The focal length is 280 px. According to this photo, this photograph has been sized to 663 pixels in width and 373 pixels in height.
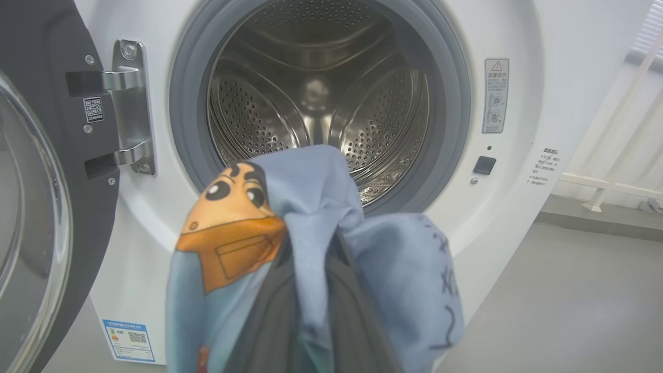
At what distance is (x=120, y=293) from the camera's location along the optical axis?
37.1 centimetres

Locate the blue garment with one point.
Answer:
(309, 214)

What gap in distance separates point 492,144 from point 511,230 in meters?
0.127

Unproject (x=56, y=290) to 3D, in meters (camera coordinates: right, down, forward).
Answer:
(-0.227, 0.087, 0.217)

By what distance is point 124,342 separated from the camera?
427 mm

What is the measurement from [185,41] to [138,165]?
14.3 cm

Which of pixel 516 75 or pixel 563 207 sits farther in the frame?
pixel 563 207

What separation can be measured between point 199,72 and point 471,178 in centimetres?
32.6

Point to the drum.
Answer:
(321, 90)

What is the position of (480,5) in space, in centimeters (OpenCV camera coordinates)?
(13.8, -16.7, 25.3)

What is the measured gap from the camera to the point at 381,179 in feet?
1.240

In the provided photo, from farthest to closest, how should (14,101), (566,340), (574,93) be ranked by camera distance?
1. (566,340)
2. (574,93)
3. (14,101)

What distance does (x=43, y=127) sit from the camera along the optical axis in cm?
17.8

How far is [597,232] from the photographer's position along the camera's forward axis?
4.245 feet

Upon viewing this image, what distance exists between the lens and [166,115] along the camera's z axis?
0.273 m

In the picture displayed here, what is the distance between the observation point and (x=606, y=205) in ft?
4.411

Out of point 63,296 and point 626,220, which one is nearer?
point 63,296

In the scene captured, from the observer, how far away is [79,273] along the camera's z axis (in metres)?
0.239

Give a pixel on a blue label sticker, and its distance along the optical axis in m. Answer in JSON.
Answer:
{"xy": [128, 337], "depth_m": 0.421}

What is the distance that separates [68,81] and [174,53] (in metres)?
0.087
